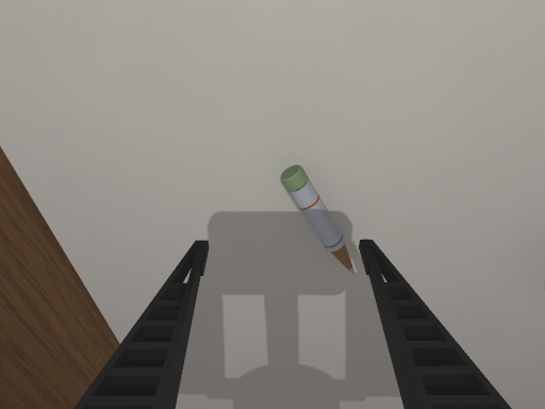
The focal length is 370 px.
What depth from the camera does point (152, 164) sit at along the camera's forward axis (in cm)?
20.5

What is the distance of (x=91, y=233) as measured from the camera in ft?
0.778

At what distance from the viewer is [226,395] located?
34.6cm

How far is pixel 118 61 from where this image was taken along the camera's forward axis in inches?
6.85

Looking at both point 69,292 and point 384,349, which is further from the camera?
point 69,292

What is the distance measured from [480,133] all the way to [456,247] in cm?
7.7

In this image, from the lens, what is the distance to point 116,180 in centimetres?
21.3

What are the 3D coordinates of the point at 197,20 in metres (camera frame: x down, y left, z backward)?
(-0.081, 0.033, -0.162)

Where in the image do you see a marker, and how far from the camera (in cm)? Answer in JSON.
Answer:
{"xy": [316, 213], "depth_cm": 20.3}

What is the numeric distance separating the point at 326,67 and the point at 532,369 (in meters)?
0.300

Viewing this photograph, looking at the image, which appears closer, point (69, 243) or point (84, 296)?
point (69, 243)

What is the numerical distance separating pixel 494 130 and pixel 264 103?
0.116 meters

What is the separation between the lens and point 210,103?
184 mm

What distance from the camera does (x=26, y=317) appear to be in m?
1.592

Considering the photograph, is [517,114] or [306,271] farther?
[306,271]

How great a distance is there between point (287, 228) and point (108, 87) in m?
0.124

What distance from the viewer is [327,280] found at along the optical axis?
25.2cm

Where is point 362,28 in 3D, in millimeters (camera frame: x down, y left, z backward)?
(-77, -39, -161)
